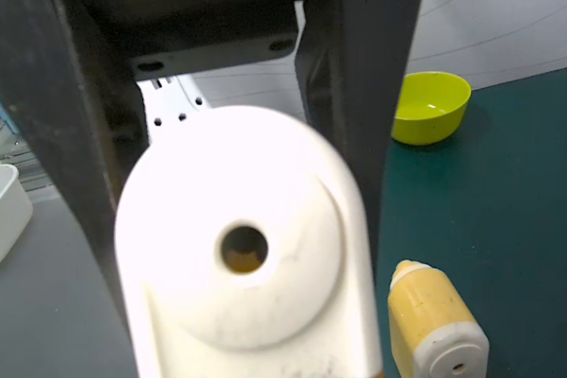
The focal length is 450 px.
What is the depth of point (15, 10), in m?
0.080
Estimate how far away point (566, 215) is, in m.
0.443
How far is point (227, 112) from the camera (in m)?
0.078
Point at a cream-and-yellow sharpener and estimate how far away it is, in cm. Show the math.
Pixel: (242, 239)
Opposite edges: (134, 351), (374, 307)
Size in the image = sqrt((374 - 134)^2 + (351 - 307)^2) = 244 px
Physical size ≈ 4.4 cm
Depth = focal length * physical size / size in the image = 450 * 4.4 / 244 = 8.1 cm
